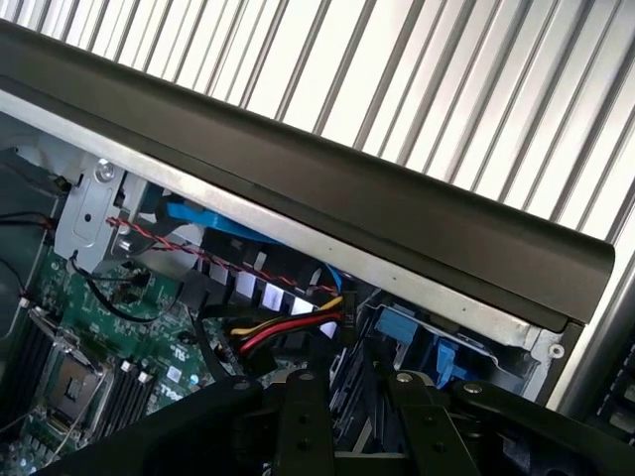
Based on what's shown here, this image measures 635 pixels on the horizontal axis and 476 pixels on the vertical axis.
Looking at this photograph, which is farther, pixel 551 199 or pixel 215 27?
pixel 215 27

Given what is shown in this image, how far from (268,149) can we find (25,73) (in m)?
0.153

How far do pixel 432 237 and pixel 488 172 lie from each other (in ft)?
0.623

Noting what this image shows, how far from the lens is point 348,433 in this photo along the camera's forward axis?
17.4 cm

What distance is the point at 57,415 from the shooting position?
38.5cm

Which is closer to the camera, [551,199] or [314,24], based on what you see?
[551,199]

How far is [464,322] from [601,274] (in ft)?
0.160

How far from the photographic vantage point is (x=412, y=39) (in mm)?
324

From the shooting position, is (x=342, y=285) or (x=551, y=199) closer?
(x=342, y=285)

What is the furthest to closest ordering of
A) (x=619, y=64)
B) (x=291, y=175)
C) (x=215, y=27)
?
(x=215, y=27)
(x=619, y=64)
(x=291, y=175)

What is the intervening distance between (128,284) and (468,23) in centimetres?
37.2

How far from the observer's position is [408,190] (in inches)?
6.01

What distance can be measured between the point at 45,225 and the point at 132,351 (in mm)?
142

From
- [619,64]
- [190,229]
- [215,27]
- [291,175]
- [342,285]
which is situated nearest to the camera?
[291,175]

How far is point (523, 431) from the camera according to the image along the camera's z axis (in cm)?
8.5

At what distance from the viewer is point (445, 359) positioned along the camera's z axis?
17.5cm

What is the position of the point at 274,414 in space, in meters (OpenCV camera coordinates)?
(-0.010, 0.042, 0.095)

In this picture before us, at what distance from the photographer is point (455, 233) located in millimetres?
146

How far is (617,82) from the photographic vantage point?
284 millimetres

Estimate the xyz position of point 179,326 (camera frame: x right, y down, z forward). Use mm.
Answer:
(-125, 77, 352)

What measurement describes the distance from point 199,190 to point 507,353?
0.486ft

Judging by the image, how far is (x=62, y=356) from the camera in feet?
1.267

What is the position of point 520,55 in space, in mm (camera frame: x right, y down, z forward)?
(159, -146, 302)
